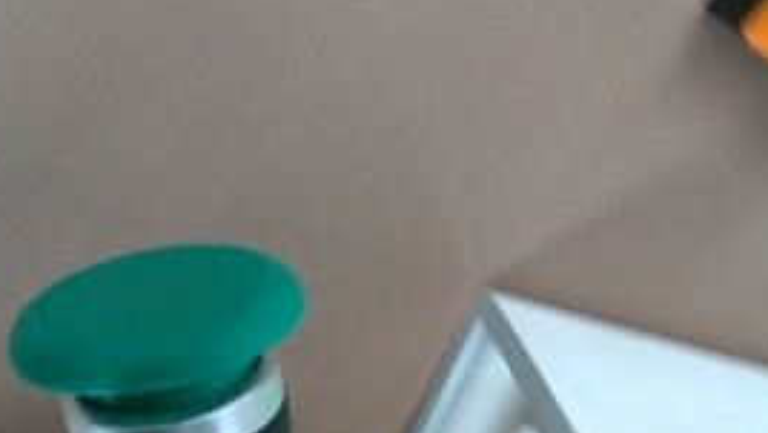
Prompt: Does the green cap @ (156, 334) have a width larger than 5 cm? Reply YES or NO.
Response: NO

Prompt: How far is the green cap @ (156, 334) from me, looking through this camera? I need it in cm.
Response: ~14.3 cm

